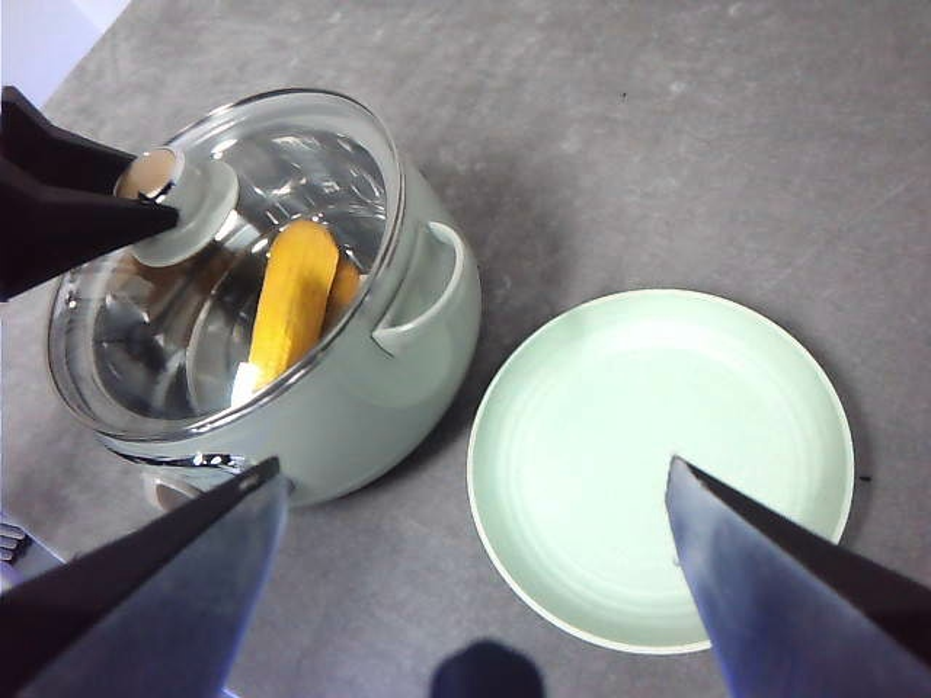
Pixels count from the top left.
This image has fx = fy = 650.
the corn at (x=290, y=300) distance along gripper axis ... 27.9 cm
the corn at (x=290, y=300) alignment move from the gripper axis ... left 11.6 cm, down 4.9 cm
